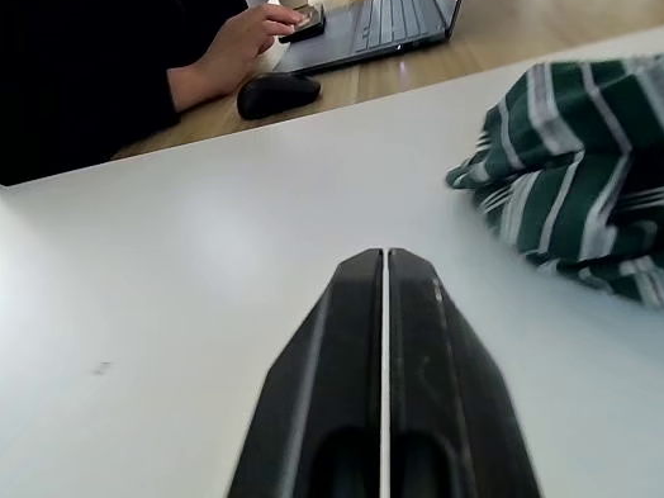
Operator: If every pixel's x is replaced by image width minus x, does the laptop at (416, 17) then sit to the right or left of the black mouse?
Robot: left
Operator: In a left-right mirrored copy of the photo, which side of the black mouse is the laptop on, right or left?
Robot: left
